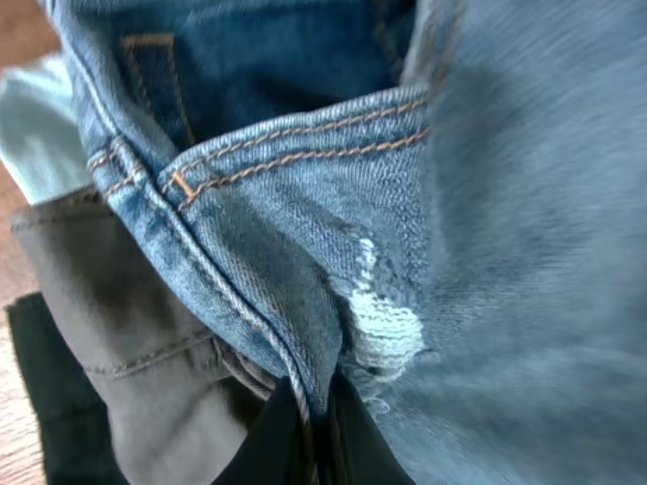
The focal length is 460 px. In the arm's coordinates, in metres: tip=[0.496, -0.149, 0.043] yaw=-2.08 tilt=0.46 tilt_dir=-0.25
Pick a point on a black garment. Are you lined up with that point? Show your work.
Black garment: at (80, 429)
Spot straight below the gripper: (333, 341)
Error right in the picture: about -0.071 m
Error up in the picture: about -0.023 m
Picture right, in the arm's axes = (cos(yaw), sin(yaw)) = (cos(-2.08), sin(-2.08)) = (-0.487, -0.873)
Picture up, in the arm's axes = (-sin(yaw), cos(yaw)) = (0.873, -0.487)
Move = error right * picture right + error up * picture up = -0.071 * (-0.487, -0.873) + (-0.023) * (0.873, -0.487) = (0.014, 0.073) m
Target = tip + move = (0.496, -0.149) + (0.014, 0.073) = (0.510, -0.076) m
Distance to move = sqrt(0.014^2 + 0.073^2) = 0.074 m
Lined up (within 0.02 m)? 0.074 >= 0.02, so no
